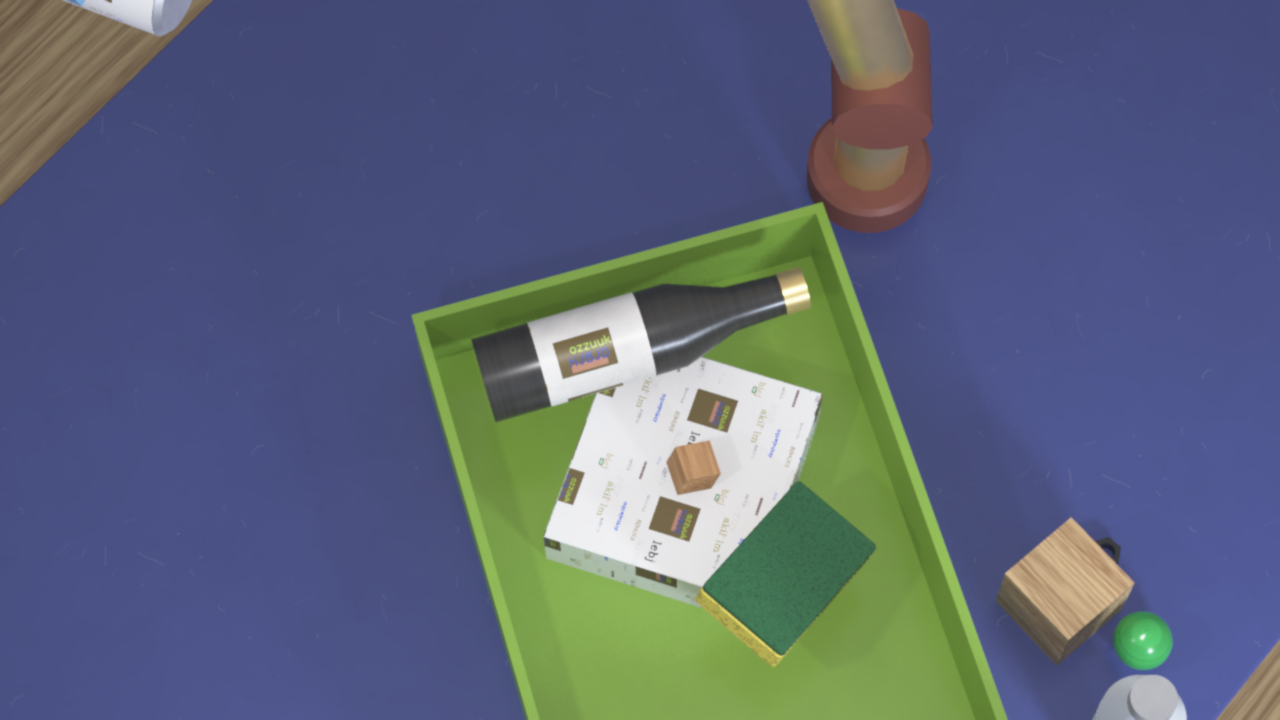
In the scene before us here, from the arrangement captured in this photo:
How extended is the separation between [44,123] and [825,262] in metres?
1.215

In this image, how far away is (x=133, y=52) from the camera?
9.623 feet

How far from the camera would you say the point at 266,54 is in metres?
2.091

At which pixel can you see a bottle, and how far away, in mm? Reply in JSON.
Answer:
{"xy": [624, 339], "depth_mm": 1879}

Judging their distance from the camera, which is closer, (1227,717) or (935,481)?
(935,481)

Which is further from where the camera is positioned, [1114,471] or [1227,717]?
[1227,717]

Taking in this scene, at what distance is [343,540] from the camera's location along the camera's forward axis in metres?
1.941

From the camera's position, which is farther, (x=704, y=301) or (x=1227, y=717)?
(x=1227, y=717)

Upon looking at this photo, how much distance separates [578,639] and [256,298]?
351mm

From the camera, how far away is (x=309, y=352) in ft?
6.551

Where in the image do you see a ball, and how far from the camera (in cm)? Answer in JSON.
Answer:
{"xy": [1142, 640], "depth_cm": 186.6}

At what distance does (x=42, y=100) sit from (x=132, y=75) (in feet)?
0.319

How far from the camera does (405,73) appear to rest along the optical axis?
2.083 meters

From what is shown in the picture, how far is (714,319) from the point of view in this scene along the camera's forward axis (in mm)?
1893

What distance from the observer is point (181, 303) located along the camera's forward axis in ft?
6.604

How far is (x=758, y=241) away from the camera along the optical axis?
196.6cm

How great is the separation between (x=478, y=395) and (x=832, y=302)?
0.262 meters

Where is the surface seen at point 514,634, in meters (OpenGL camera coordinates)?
(-0.083, -0.182, -1.835)

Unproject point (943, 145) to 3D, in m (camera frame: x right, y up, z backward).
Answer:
(0.225, 0.159, -2.054)
